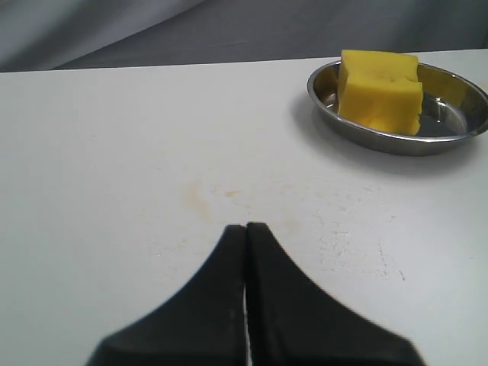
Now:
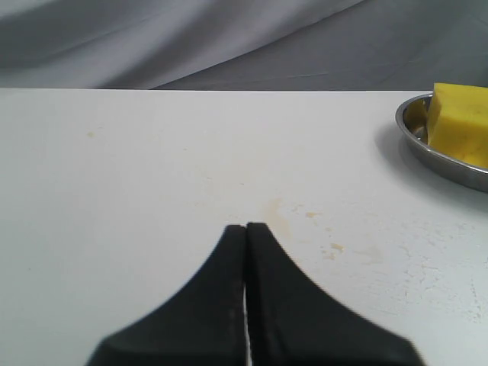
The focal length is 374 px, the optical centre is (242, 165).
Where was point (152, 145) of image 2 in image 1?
[55, 134]
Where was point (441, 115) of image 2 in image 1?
[348, 82]
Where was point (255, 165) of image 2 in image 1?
[172, 147]
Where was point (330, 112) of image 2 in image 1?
[246, 84]
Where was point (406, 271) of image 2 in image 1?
[321, 239]
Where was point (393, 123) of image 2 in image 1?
[305, 92]
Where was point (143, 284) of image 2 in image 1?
[53, 291]
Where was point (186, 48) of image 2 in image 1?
[92, 19]
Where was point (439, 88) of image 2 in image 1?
[346, 55]
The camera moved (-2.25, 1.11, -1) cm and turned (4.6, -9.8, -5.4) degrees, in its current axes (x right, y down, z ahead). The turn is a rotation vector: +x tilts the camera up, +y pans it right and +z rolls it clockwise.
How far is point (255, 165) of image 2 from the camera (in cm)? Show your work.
Match in image 1: (172, 147)
Lens distortion: small
Corrected for the turn = (172, 147) rotated by (-4.6, 9.8, 5.4) degrees = (237, 174)
Disparity in x = 237 - 255 = -18 px
Pixels from centre = 237 - 242 = -5 px
Depth = (focal length × move right - pixels from centre × move ahead) / disparity = (374 × (-2.25) - (-5) × (-1)) / (-18) = (-841.5 - 5) / (-18) = -846.5 / (-18) = 47.0 cm
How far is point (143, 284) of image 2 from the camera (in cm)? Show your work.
Match in image 1: (53, 291)
Lens distortion: small
Corrected for the turn = (53, 291) rotated by (-4.6, 9.8, 5.4) degrees = (112, 300)
Disparity in x = 112 - 143 = -31 px
Pixels from centre = 112 - 242 = -130 px
Depth = (focal length × move right - pixels from centre × move ahead) / disparity = (374 × (-2.25) - (-130) × (-1)) / (-31) = (-841.5 - 130) / (-31) = -971.5 / (-31) = 31.3 cm
